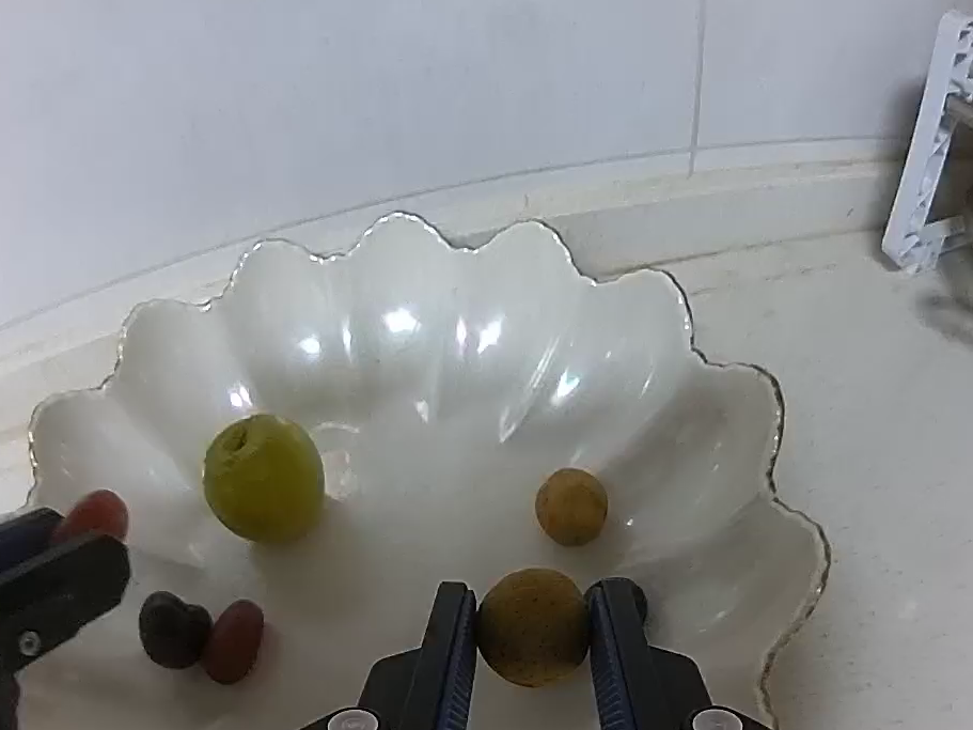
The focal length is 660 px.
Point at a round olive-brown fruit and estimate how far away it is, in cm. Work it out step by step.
Position in the image: (531, 621)
Edges: (514, 572), (548, 681)
Span in the image = √((548 - 514)² + (681 - 572)²) = 114 px
Physical span ≈ 2.1 cm
Distance = focal length × physical span / span in the image = 660 × 2.1 / 114 = 12.2 cm
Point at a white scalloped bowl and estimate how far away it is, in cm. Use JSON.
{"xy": [442, 375], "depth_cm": 28.6}
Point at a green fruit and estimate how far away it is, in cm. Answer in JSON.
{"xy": [264, 486], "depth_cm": 22.1}
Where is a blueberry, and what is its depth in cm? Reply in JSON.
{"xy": [169, 625], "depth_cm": 19.6}
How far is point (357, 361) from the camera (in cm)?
28.7
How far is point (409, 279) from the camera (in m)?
0.283
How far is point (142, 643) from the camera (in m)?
0.197
